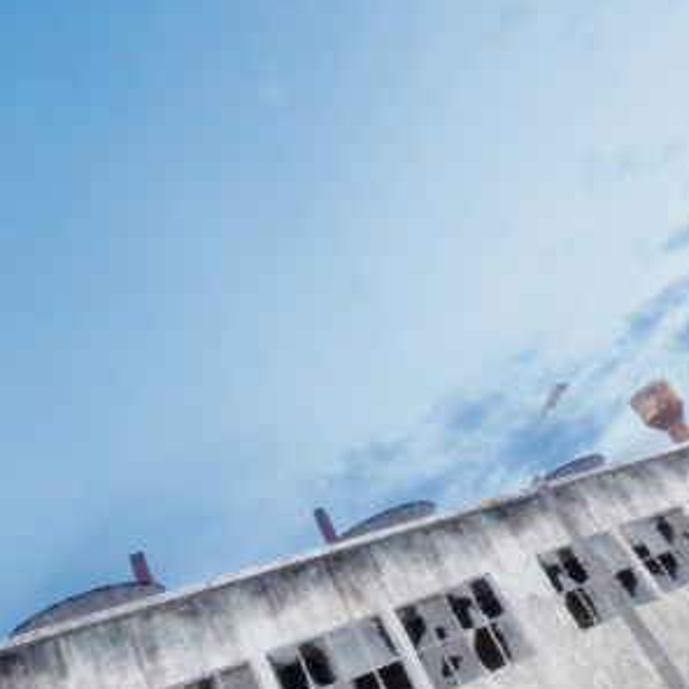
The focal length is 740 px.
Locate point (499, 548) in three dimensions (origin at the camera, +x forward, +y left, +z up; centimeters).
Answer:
(2354, -478, -652)

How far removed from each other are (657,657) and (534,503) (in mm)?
8445

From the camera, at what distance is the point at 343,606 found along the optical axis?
20063mm

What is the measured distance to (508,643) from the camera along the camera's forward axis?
26800mm

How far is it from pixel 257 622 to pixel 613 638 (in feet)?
37.2

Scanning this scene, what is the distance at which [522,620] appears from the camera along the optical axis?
22.0m

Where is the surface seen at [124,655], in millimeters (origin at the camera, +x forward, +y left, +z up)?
(16960, 5277, -7436)

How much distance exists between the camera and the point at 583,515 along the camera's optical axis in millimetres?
25938

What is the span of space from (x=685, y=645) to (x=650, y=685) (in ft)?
7.71

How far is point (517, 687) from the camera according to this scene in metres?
20.4

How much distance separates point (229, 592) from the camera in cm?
1905

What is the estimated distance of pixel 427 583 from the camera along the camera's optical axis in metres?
21.6

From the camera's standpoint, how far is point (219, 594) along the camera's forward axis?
18.9 metres

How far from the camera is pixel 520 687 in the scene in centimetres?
2047

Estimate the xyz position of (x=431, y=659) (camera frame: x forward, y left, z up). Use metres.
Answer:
(37.05, -4.26, -16.04)
